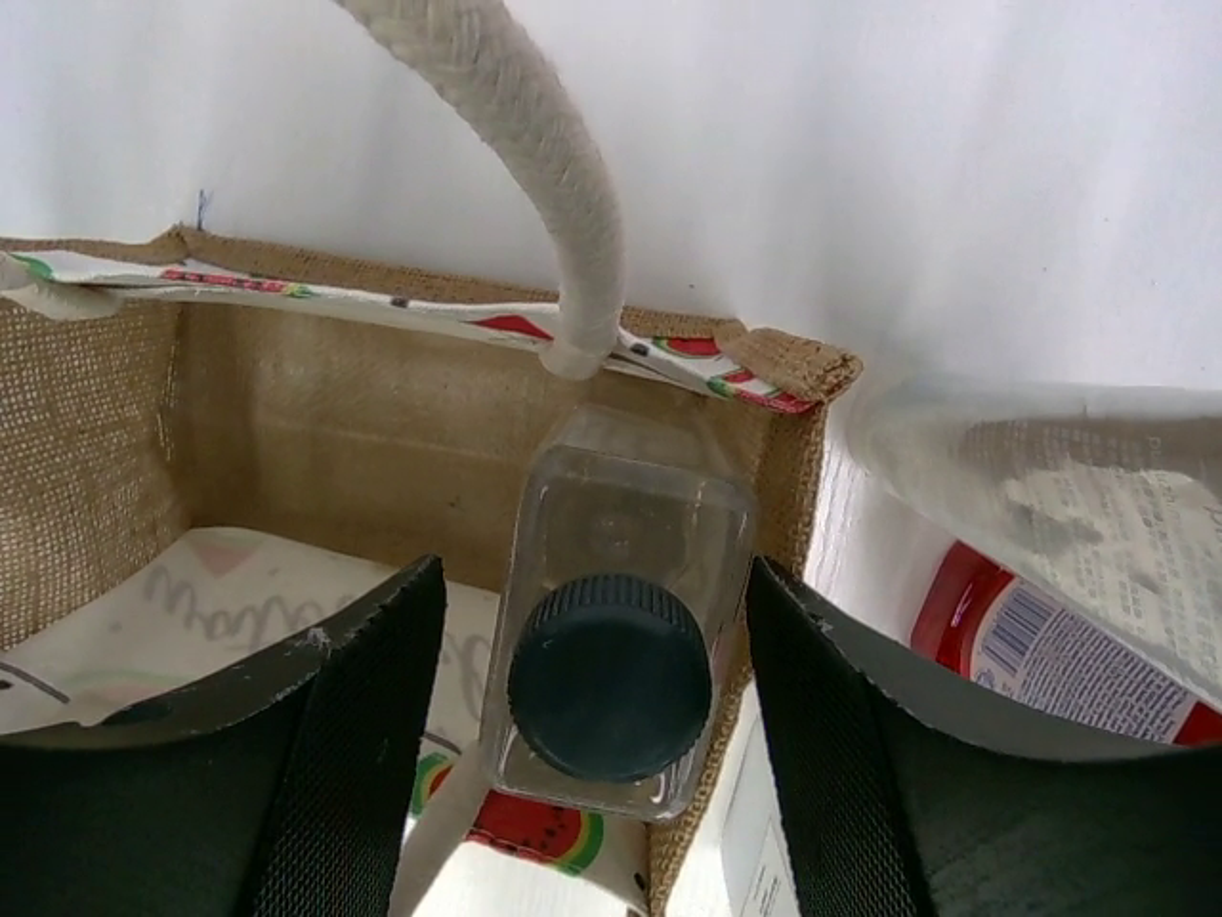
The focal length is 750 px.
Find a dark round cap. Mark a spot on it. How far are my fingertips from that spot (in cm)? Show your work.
Where the fingertips would meet: at (591, 566), depth ≈ 14.9 cm
Dark round cap: at (611, 669), depth ≈ 12.9 cm
Ahead = object depth − fingertip depth = 12.9 − 14.9 = -2.0 cm
Right of the fingertips ≈ 0.4 cm
Down from the fingertips ≈ 1.5 cm
Straight-line distance = √(ahead² + right² + down²) = √((-2.0)² + 0.4² + 1.5²) = 2.5 cm
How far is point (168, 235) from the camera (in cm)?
27.9
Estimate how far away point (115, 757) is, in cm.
4.9
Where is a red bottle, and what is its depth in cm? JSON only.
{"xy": [1070, 650], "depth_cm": 23.1}
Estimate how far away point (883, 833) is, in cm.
7.5
